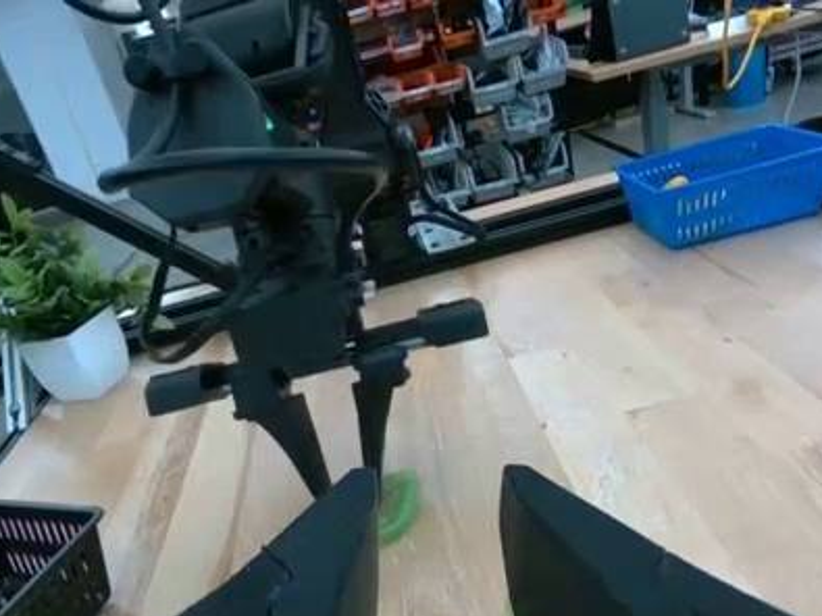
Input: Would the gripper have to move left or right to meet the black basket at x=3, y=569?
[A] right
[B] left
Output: B
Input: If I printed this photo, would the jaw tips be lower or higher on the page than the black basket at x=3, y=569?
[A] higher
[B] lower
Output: A
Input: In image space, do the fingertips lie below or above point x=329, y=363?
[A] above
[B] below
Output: B
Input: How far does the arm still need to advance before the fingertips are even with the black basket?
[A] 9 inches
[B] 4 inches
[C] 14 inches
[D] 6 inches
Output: A
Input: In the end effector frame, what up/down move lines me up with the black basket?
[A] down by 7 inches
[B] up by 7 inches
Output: A
